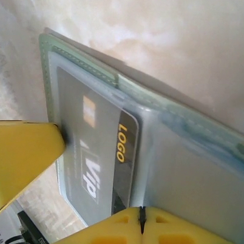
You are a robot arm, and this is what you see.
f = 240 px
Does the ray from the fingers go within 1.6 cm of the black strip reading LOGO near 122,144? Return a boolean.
False
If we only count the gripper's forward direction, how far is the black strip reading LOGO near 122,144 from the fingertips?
Approx. 13 mm
